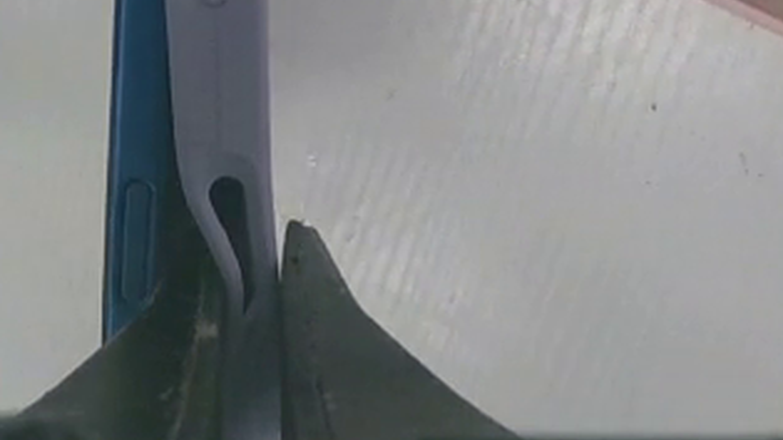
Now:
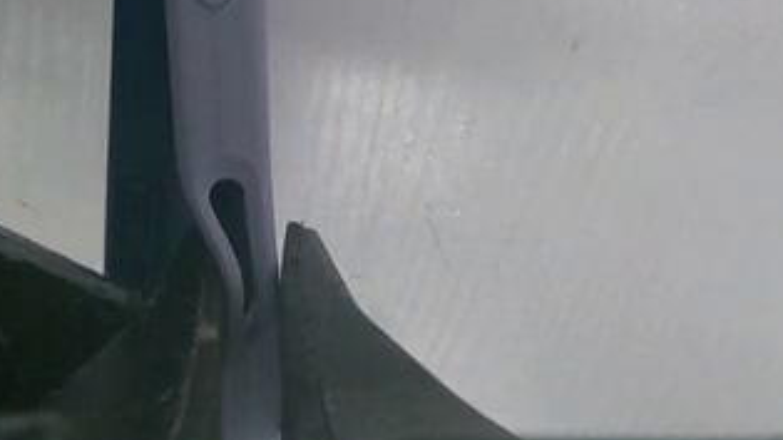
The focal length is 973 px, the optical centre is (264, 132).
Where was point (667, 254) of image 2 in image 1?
[470, 262]
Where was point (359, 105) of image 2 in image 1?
hidden
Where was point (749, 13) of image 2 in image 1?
[516, 73]
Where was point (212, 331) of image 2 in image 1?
on the gripper
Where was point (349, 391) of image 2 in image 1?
on the gripper
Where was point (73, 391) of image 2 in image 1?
on the gripper
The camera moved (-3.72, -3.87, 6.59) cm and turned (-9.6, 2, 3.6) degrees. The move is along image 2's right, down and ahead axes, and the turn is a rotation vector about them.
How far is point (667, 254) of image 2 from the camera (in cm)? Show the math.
Same point in image 1: (470, 262)
Lens distortion: small
Corrected for the turn = (470, 262) rotated by (9.6, -2, -3.6) degrees = (436, 86)
Parallax in x = 436 - 667 = -231 px
Pixels from centre = 436 - 264 = 172 px
Depth = (focal length * move right - pixels from centre * move ahead) / parallax = (973 * (-3.72) - 172 * 6.59) / (-231) = (-3619.56 - 1133.48) / (-231) = -4753.04 / (-231) = 20.6 cm
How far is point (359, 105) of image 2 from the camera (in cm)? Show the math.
Same point in image 1: hidden, so can't triangulate
Estimated depth ≈ 19.4 cm
